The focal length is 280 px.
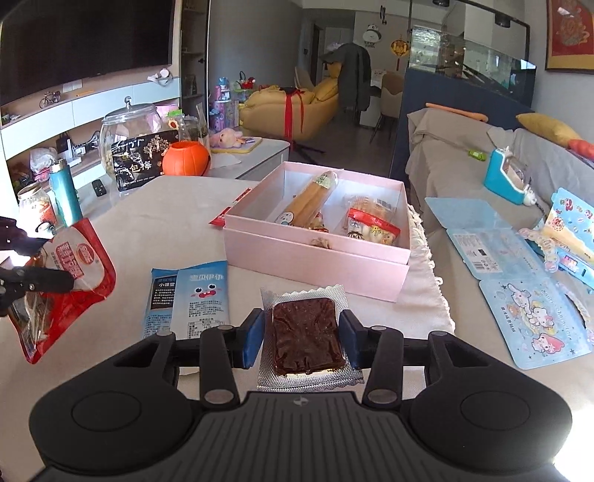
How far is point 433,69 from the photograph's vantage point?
146.5 cm

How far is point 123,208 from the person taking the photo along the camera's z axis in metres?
0.429

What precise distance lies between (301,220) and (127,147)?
73.4cm

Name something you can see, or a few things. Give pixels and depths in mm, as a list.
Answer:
- open pink box (316, 252): 272 mm

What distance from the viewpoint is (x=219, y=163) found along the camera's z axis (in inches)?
37.81

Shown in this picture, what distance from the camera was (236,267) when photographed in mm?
314

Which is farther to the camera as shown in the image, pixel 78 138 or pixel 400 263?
pixel 78 138

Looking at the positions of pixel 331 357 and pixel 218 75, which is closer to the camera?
pixel 331 357

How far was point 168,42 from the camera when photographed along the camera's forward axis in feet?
5.723

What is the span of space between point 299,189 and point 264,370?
0.360 metres

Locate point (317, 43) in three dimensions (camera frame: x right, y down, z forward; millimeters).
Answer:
(370, -4583, 4886)

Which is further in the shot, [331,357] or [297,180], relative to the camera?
[297,180]

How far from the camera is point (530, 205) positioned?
74.0 cm

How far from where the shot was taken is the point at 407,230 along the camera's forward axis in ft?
0.948

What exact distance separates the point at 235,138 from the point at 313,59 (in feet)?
17.901

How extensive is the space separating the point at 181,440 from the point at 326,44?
6.584 meters

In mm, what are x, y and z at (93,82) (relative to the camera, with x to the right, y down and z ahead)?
(-1534, -1237, 1321)

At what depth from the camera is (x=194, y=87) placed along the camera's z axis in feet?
7.662
